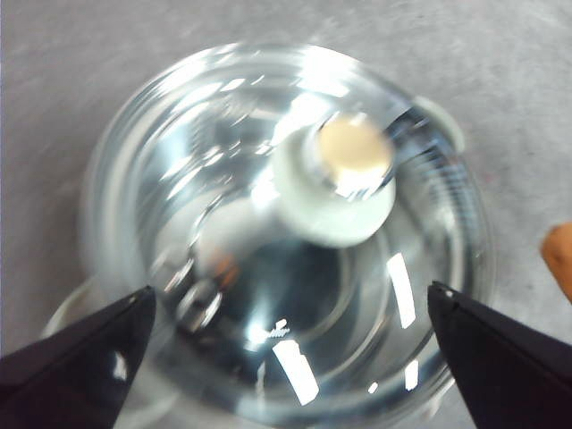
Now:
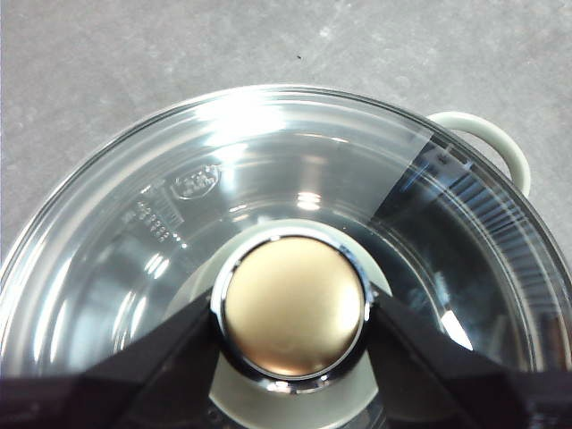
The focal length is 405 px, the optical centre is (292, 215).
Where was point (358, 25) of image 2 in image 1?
[341, 40]
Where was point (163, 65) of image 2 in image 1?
[180, 29]
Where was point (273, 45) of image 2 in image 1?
[274, 37]
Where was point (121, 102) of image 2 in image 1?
[140, 49]
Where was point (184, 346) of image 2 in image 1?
on the gripper
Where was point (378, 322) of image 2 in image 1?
on the gripper
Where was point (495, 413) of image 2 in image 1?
on the gripper
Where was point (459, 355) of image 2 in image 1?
on the gripper
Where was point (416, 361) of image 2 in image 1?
on the gripper
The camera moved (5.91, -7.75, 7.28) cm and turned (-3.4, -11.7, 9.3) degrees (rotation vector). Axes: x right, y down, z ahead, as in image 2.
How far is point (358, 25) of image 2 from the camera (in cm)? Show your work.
Same point in image 1: (341, 40)
Lens distortion: small
Without the rotation = (341, 40) rotated by (3.4, 11.7, -9.3) degrees = (397, -10)
Shift in x = 397 − 358 = 39 px
Pixels from centre = 397 − 292 = 105 px
Depth = (focal length × move right − pixels from centre × move ahead) / shift = (405 × 5.91 − 105 × 7.28) / 39 = (2393.55 − 764.4) / 39 = 1629.15 / 39 = 41.8 cm
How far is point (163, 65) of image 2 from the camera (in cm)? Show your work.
Same point in image 1: (180, 29)
Lens distortion: small
Without the rotation = (180, 29) rotated by (3.4, 11.7, -9.3) degrees = (234, 22)
Shift in x = 234 − 163 = 71 px
Pixels from centre = 234 − 292 = -58 px
Depth = (focal length × move right − pixels from centre × move ahead) / shift = (405 × 5.91 − (-58) × 7.28) / 71 = (2393.55 − (-422.24)) / 71 = 2815.79 / 71 = 39.7 cm
